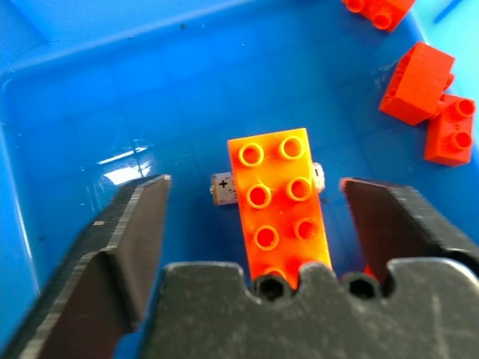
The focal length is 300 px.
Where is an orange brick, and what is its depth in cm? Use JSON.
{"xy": [281, 202], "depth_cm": 10.4}
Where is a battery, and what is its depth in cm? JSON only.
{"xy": [222, 188], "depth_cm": 12.6}
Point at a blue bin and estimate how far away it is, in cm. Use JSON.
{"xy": [67, 89], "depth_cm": 14.0}
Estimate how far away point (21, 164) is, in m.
0.133
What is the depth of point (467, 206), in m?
0.129
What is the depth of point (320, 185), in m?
0.112
